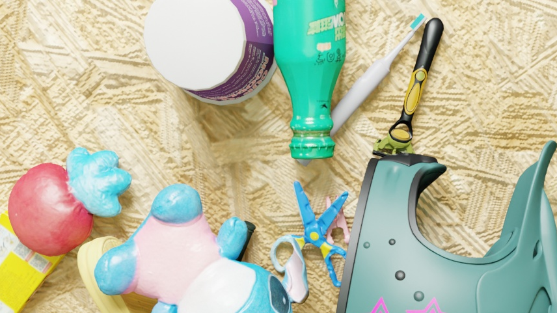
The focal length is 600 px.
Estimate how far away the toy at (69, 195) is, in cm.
61.7
